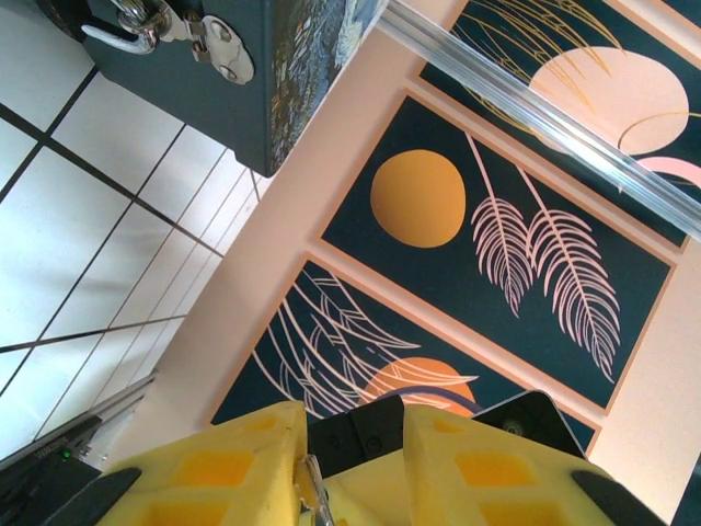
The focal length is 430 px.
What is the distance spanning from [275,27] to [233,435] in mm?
78

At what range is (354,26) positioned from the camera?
164 millimetres

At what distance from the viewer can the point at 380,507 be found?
0.353ft

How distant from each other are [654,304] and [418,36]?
0.681 m

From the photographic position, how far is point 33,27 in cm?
13.1

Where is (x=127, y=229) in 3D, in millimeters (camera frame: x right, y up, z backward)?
(-142, 23, -277)

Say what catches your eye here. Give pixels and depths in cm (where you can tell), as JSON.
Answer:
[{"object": "silvery curved shackle", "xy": [113, 42], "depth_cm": 10.8}, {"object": "key", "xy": [320, 495]}]

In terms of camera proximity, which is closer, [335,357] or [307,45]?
[307,45]

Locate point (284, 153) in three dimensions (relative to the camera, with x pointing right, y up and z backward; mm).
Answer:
(-26, 45, -175)

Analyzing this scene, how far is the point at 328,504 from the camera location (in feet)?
0.375

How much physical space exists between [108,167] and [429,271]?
0.618 m

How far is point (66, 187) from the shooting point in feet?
0.627

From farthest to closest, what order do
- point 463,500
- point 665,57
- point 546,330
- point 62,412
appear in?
point 546,330
point 665,57
point 62,412
point 463,500

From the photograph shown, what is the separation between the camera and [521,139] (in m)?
0.816

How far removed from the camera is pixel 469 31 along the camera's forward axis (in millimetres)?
741

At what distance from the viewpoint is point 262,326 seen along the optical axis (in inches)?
28.06

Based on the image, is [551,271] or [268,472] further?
[551,271]

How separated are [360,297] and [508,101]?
0.457 metres
